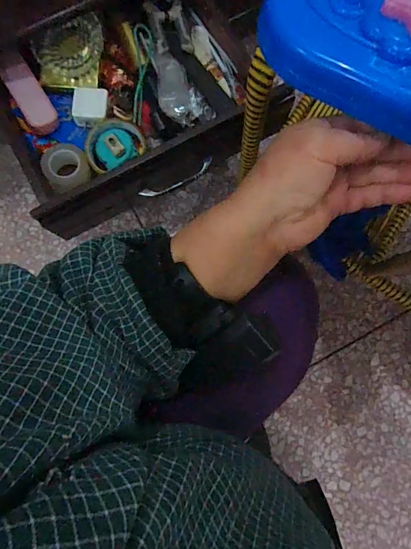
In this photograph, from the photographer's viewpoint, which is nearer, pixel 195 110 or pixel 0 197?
pixel 195 110

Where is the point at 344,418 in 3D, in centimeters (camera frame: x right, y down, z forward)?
(23.6, 24.4, 63.3)

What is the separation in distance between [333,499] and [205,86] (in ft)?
2.269

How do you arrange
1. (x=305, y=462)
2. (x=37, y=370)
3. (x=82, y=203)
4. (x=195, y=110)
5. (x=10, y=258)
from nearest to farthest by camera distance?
(x=37, y=370) → (x=82, y=203) → (x=195, y=110) → (x=305, y=462) → (x=10, y=258)

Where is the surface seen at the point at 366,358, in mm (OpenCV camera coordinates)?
(280, 146, 644)

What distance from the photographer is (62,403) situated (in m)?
0.167

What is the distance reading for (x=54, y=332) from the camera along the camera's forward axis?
199 millimetres

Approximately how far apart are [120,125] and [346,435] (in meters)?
0.618

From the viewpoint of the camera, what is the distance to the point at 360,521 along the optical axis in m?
0.614

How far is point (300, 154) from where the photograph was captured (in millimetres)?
212

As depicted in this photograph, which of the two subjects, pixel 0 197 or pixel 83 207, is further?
pixel 0 197

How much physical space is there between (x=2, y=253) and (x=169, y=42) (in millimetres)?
471

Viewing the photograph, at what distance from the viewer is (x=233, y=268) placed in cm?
23.0

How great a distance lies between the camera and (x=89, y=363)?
0.191 m

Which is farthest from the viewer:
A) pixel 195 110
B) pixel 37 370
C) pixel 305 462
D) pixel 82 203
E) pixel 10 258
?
pixel 10 258

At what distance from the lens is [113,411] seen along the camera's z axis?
18.5 cm

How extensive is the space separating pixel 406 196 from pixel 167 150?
362 mm

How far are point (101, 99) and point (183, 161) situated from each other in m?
0.156

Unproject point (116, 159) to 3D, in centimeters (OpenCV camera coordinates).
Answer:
(-13.0, -16.8, 53.1)

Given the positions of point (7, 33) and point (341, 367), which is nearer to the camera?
point (7, 33)

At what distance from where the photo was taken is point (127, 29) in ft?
1.769

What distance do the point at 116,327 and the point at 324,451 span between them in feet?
1.777

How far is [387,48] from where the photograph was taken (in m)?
0.199
